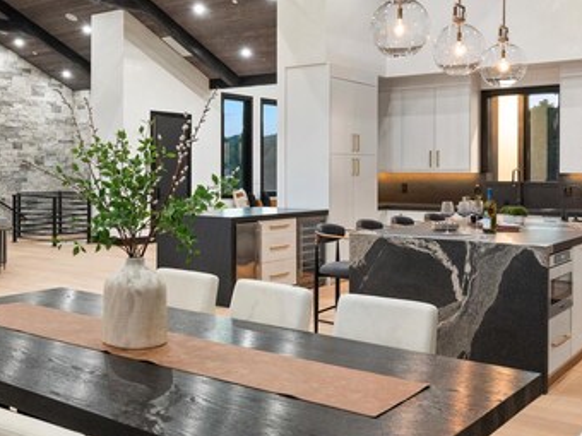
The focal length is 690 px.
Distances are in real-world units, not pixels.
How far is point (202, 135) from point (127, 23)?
259 centimetres

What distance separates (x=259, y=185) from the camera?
13.9 m

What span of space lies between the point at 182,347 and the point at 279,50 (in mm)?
5913

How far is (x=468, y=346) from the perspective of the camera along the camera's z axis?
4156mm

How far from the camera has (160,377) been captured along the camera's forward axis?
5.99ft

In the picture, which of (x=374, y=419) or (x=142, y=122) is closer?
(x=374, y=419)

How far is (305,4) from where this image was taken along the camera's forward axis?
7.29 meters

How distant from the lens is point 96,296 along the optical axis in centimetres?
295

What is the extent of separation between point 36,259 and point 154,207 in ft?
27.7

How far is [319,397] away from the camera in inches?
66.0

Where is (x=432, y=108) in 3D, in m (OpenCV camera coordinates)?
(1.70, -1.33, 8.37)

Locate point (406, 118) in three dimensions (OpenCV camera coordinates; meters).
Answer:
(1.42, -1.23, 8.55)

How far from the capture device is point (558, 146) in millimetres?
7831

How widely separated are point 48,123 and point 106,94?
2.92 meters

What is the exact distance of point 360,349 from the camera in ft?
7.06

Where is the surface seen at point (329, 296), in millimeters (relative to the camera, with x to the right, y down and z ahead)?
(382, 783, 7033)

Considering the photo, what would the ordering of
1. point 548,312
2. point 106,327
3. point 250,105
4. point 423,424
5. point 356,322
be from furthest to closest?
point 250,105 > point 548,312 > point 356,322 > point 106,327 > point 423,424

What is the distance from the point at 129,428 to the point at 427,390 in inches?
29.0

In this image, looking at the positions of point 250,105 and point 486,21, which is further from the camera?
point 250,105

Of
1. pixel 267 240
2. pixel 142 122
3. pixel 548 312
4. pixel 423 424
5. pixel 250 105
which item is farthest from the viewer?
pixel 250 105

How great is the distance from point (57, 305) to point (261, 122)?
11.4m

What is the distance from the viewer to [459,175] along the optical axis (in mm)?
8465

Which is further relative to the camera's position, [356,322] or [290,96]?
[290,96]
